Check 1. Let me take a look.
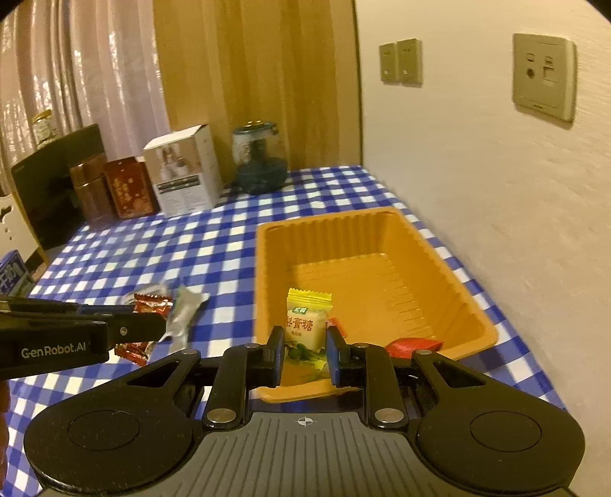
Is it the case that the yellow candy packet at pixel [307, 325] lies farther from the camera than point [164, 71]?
no
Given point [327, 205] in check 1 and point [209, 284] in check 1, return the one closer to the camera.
point [209, 284] in check 1
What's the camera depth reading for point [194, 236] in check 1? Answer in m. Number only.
0.547
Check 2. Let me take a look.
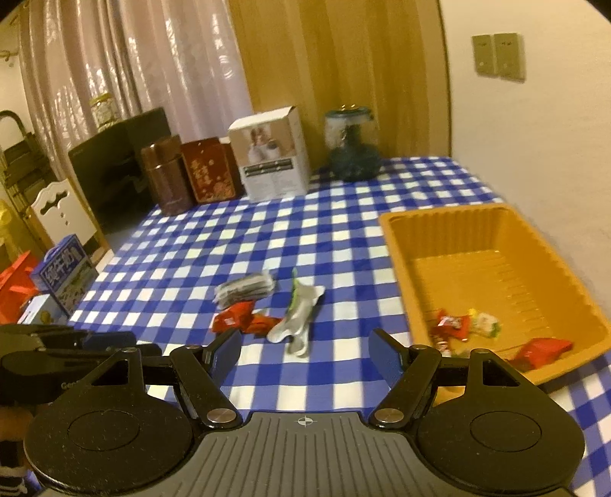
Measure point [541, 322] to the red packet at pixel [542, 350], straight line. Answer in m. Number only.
0.091
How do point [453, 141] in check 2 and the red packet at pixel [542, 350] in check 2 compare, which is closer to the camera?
red packet at pixel [542, 350] in check 2
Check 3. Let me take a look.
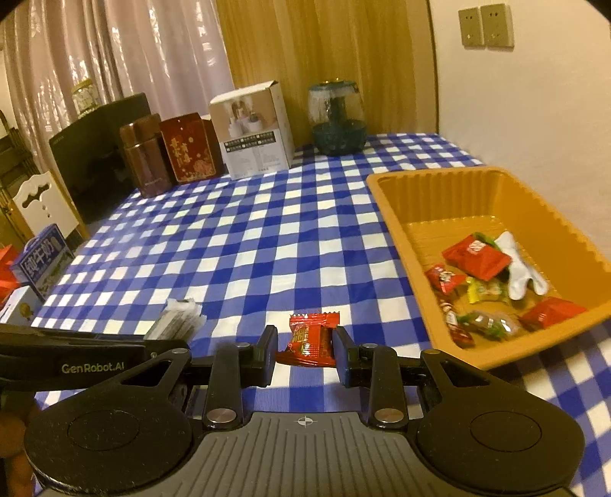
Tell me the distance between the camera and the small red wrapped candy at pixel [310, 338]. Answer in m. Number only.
0.138
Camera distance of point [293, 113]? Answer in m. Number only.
0.636
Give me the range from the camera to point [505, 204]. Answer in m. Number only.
0.315
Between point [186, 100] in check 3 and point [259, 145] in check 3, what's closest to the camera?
point [259, 145] in check 3
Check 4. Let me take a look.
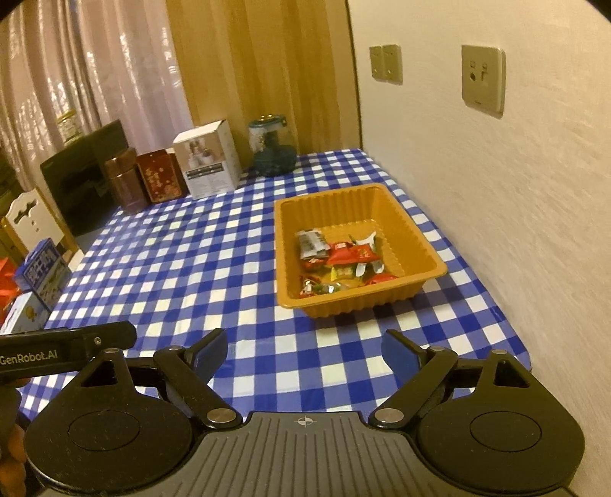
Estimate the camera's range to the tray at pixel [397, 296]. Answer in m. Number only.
0.371
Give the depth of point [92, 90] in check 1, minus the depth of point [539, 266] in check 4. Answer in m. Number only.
0.817
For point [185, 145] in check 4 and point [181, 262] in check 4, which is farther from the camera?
point [185, 145] in check 4
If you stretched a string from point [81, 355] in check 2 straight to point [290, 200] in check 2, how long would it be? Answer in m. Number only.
0.533
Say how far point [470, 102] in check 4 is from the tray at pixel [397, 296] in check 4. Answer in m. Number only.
0.299
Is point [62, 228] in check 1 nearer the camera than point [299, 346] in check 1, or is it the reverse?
point [299, 346] in check 1
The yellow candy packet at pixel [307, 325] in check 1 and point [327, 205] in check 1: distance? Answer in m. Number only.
0.479
